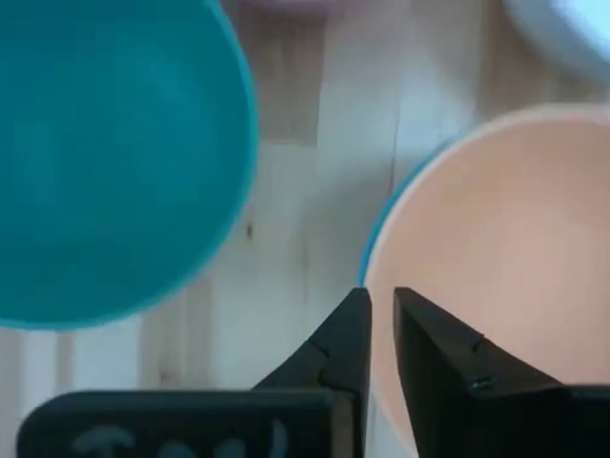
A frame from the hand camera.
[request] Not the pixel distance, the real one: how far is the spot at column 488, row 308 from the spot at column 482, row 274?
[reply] 1.8 centimetres.
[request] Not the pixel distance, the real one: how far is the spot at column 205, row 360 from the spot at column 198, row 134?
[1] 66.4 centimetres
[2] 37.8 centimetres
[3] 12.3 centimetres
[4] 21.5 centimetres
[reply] [3]
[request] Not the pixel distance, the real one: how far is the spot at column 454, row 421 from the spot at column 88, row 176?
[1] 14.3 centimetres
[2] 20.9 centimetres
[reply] [2]
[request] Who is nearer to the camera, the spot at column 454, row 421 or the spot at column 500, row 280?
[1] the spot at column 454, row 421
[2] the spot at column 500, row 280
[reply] [1]
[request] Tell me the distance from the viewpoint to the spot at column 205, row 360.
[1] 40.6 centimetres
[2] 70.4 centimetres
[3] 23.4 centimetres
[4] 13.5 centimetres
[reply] [3]
